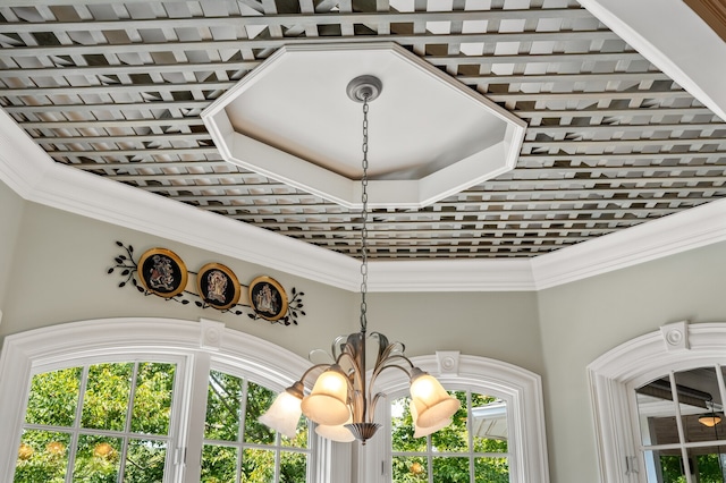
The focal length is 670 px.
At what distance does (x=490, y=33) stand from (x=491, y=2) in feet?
0.48

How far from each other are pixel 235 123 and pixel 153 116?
0.39 m

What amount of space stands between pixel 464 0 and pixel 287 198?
1.62 meters

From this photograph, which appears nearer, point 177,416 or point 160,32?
point 160,32

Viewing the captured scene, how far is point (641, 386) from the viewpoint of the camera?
148 inches

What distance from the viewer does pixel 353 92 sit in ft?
9.49

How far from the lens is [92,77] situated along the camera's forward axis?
2.61 m

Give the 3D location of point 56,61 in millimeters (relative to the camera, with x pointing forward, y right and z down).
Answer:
(2525, -1157, -678)

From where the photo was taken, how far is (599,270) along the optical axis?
3949mm

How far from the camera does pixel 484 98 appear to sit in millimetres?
2689

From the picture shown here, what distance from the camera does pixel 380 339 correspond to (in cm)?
252

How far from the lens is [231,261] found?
3748 mm

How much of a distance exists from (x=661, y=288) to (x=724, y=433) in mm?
791

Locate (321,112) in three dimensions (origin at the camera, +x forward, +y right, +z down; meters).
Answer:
(3.08, -0.19, -0.59)

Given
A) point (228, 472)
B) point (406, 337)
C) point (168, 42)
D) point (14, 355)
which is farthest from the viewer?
point (406, 337)

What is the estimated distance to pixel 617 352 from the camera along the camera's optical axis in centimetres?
372

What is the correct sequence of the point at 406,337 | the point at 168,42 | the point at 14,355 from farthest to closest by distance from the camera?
the point at 406,337 > the point at 14,355 > the point at 168,42

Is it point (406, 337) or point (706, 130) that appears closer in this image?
point (706, 130)

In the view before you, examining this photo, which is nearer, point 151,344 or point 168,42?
point 168,42

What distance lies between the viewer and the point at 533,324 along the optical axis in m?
4.13

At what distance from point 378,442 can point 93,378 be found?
5.27 ft

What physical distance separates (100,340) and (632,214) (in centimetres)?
284

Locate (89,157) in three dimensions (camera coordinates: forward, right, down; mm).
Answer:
(3117, -1275, -393)
